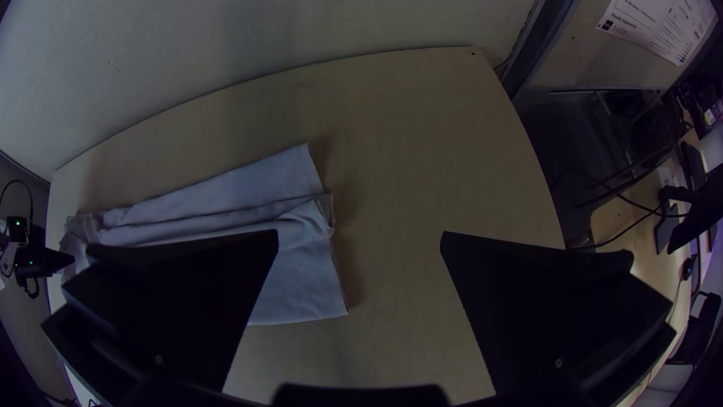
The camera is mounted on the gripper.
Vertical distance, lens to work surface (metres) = 0.294
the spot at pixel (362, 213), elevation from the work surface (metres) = 0.000
